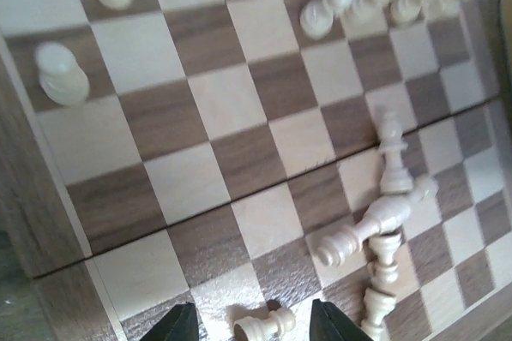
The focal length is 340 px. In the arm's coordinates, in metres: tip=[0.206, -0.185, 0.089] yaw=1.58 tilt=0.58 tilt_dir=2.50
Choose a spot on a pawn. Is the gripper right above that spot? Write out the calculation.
Pawn: pixel (252, 332)
Spot straight below the gripper: (206, 280)
Gap right in the image ≈ 0.019 m
Gap up in the image ≈ -0.022 m
Image right, in the arm's axes = (cos(yaw), sin(yaw)) = (cos(1.58), sin(1.58)) = (-0.009, 1.000)
Image up, in the arm's axes = (-sin(yaw), cos(yaw)) = (-1.000, -0.009)
Move = gap right × image right + gap up × image up = 0.019 × (-0.009, 1.000) + (-0.022) × (-1.000, -0.009) = (0.022, 0.019) m
Target = tip + move = (0.206, -0.185) + (0.022, 0.019) = (0.228, -0.166) m
Length of the move = √(0.022² + 0.019²) = 0.029 m
Lined up (within 0.02 m)? 0.029 ≥ 0.02, so no
